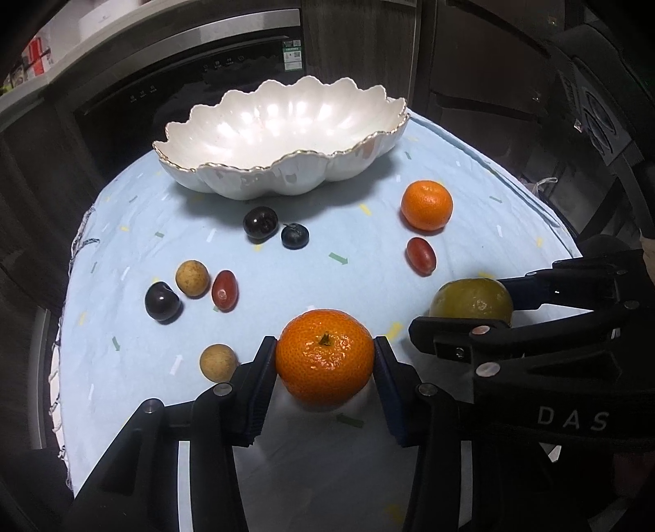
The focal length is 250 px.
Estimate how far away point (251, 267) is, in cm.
18.2
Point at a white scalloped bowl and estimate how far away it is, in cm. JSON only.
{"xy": [278, 139], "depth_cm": 29.0}
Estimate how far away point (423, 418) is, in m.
0.066
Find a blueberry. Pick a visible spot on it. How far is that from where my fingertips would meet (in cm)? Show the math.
Where the fingertips would meet: at (323, 344), depth ≈ 13.1 cm
Blueberry: at (294, 235), depth ≈ 18.5 cm
Forward = object depth − fingertip depth = 18.5 − 13.1 = 5.4 cm
Right of the fingertips ≈ -2.2 cm
Down from the fingertips ≈ -6.7 cm
Total distance = √(forward² + right² + down²) = √(5.4² + (-2.2)² + (-6.7)²) = 8.9 cm
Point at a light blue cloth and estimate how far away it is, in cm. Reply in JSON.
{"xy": [315, 472], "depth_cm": 10.4}
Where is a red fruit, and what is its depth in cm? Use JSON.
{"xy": [421, 257], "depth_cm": 16.6}
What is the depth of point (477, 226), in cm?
19.6
